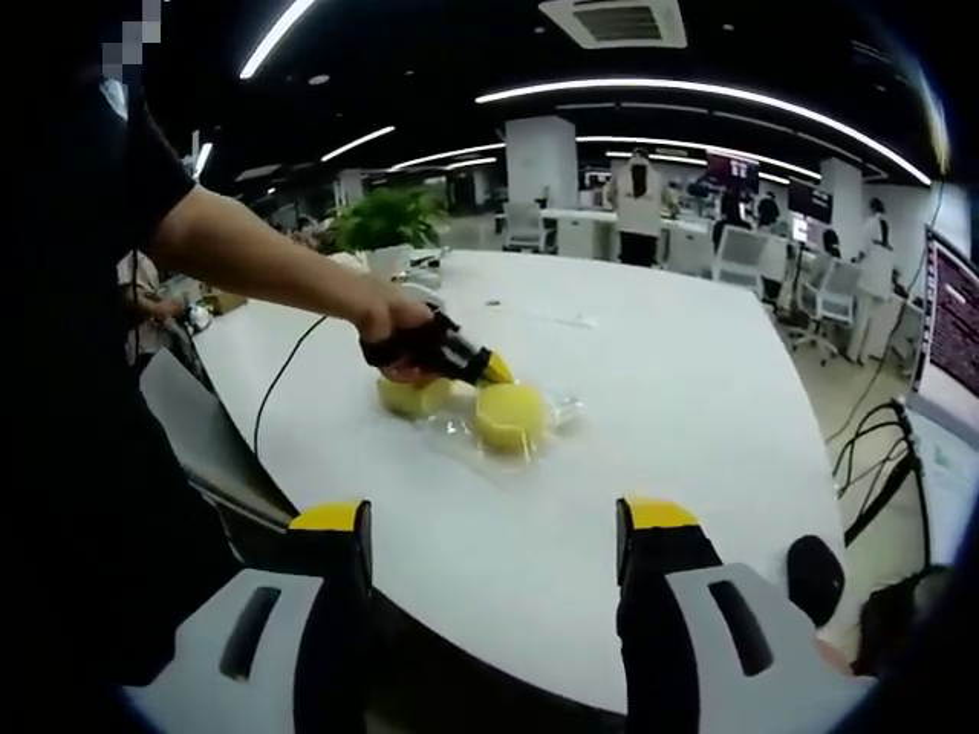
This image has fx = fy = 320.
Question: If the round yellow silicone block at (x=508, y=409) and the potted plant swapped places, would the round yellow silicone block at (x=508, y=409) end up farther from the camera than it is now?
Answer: Yes

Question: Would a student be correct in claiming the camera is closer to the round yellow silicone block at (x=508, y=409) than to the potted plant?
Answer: Yes

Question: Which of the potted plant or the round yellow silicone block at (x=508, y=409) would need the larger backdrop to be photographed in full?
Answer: The potted plant

